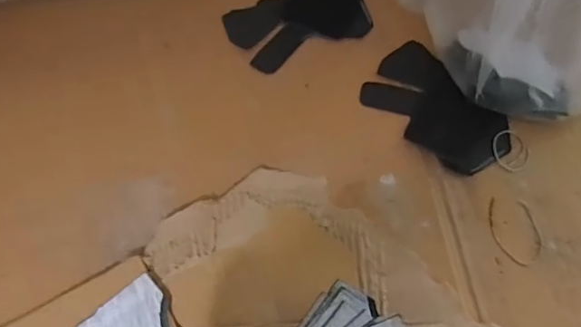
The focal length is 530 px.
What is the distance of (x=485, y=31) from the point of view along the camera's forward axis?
63.5 centimetres

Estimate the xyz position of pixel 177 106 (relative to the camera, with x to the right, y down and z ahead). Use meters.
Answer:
(-0.143, -0.070, 0.683)

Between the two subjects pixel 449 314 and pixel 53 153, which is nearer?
pixel 449 314

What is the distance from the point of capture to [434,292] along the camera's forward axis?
565mm

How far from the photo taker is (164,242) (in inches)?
22.90

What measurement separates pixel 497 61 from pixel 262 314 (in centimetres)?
39.2

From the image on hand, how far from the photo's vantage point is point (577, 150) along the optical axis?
0.640 meters

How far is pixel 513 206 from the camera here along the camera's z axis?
2.010 ft

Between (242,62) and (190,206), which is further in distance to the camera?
(242,62)

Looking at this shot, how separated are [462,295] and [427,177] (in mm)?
141

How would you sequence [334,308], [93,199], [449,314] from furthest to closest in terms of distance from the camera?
[93,199] > [449,314] > [334,308]

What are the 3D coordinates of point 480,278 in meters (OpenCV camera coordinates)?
(0.210, 0.127, 0.577)

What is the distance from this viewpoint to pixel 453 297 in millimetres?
563

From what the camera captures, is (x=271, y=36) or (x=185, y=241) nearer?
(x=185, y=241)

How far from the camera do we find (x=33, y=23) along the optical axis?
2.612 feet

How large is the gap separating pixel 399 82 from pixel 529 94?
0.154 metres

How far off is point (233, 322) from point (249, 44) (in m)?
0.366

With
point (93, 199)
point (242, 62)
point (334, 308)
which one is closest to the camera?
point (334, 308)

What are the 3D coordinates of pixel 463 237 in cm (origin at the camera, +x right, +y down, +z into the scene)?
(19.7, 8.5, 59.9)

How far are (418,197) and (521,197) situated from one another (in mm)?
121

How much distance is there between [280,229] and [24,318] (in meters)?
0.293

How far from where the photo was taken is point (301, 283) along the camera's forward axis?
1.851 feet

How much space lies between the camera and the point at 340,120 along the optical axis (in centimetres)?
66.7
